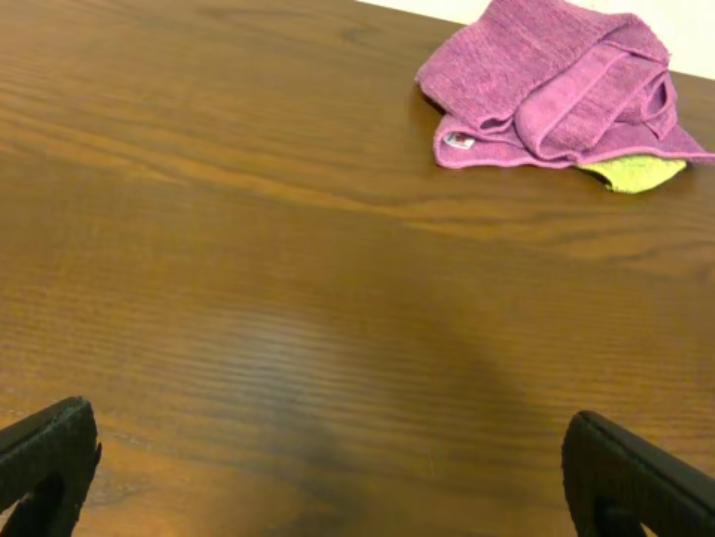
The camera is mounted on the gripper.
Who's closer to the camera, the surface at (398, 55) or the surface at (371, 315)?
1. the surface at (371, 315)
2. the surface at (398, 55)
1.
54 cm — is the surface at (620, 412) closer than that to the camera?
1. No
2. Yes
2.
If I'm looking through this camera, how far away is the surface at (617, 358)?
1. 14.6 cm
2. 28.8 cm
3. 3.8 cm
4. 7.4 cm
2.
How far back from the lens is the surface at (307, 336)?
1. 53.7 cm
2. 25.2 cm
2.
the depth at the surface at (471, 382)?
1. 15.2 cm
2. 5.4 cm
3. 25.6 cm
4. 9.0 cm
3.
